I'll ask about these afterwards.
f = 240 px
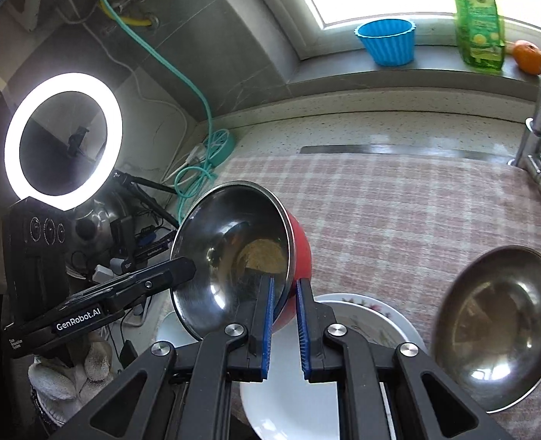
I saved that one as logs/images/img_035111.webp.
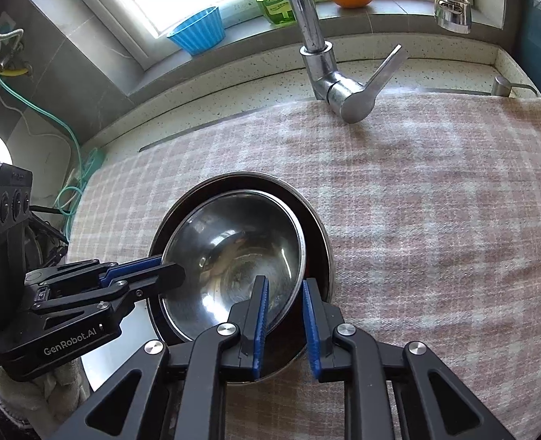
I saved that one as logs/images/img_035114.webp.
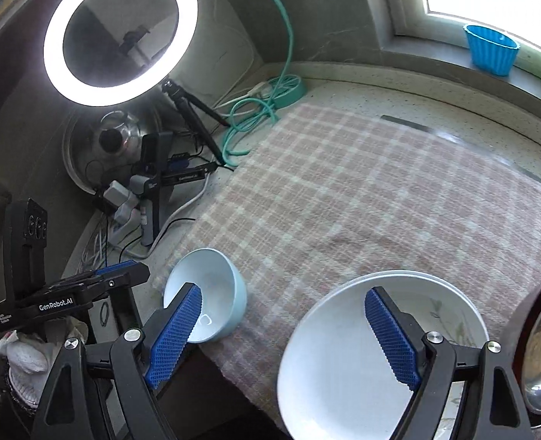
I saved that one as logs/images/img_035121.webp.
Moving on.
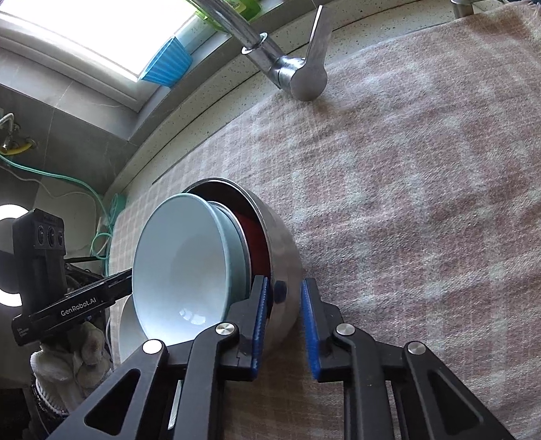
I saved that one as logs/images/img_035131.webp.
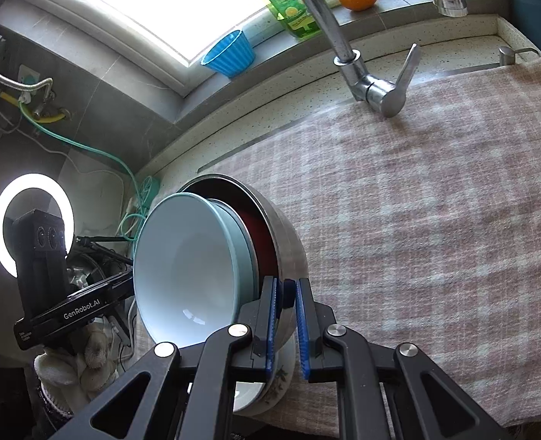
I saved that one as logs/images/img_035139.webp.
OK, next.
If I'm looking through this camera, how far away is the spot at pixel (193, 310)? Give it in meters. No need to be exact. about 0.16m
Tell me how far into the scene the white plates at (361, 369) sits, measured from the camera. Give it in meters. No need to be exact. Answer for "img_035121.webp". about 0.18m
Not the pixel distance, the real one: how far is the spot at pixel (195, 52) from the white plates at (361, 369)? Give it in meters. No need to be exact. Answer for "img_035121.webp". about 0.66m
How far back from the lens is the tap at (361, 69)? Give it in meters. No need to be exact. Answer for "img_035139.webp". about 0.24m
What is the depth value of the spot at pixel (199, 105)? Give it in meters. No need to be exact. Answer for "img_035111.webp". about 0.60m
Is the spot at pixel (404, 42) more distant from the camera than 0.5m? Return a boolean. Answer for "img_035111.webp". false
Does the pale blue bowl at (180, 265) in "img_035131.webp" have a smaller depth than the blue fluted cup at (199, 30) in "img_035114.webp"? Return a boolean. true
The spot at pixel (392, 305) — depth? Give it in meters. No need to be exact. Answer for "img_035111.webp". about 0.22m
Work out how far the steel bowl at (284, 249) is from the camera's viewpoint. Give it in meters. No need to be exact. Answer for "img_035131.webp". about 0.13m
